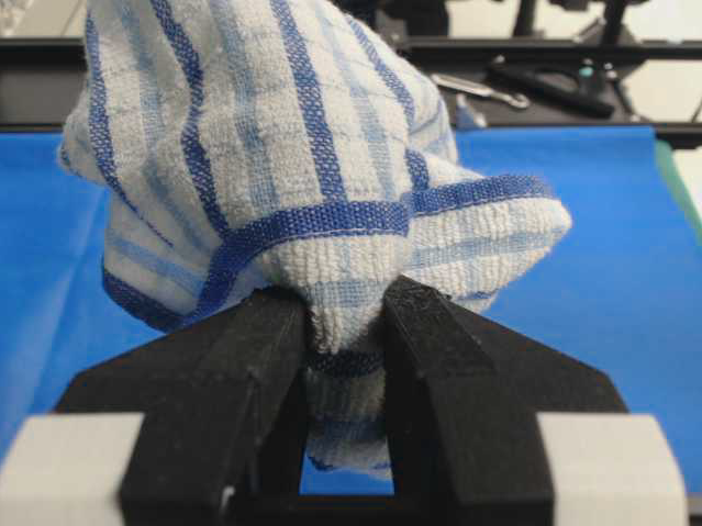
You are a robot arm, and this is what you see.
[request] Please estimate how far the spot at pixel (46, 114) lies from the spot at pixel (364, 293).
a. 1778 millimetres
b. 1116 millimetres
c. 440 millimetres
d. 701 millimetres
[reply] d
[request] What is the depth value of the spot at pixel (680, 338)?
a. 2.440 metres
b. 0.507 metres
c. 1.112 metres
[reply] b
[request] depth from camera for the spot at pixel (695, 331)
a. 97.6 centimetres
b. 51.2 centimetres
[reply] b
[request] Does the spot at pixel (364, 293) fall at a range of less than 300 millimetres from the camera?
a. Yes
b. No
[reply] a
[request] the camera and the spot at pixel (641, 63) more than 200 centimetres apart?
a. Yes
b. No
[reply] b
